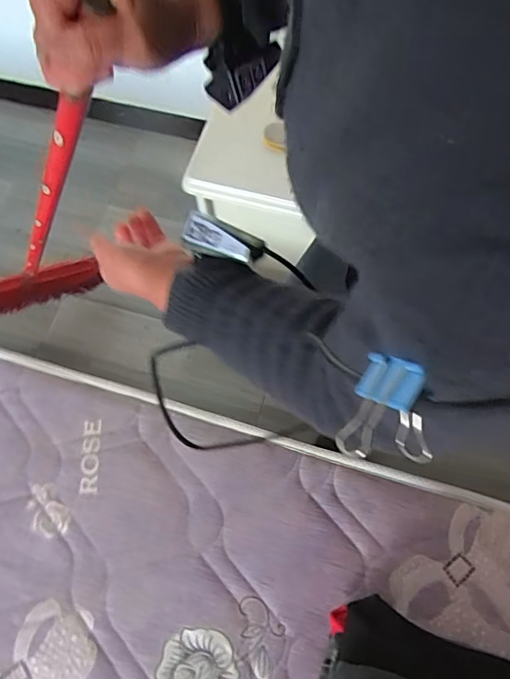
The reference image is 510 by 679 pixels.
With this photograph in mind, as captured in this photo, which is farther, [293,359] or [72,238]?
[72,238]

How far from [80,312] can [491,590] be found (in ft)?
3.818

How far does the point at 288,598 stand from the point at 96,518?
0.287 m

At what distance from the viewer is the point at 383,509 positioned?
2.363 ft

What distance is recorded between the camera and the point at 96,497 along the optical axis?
0.746 m

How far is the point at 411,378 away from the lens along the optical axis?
0.157 metres

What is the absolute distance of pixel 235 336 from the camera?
38.2 centimetres

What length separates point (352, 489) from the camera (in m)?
0.735

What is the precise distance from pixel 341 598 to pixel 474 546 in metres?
0.191

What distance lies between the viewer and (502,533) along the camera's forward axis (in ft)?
2.310

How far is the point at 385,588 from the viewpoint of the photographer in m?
0.686

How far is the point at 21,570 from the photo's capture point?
72.0cm

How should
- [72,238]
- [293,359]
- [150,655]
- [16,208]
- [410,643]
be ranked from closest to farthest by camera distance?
[293,359], [410,643], [150,655], [72,238], [16,208]

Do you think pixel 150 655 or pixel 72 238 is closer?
pixel 150 655

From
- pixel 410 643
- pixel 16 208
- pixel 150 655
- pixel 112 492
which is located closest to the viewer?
pixel 410 643

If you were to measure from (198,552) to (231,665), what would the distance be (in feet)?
0.467

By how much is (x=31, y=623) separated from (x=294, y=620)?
0.348m

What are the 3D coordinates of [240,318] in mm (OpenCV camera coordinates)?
(-11, -15, 386)

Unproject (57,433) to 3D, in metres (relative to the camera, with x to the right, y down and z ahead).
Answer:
(-0.301, 0.144, 0.791)

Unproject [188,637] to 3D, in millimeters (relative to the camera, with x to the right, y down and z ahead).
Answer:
(-87, 390, 680)

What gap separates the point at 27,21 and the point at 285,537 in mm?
2260

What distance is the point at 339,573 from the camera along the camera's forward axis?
69.4 centimetres
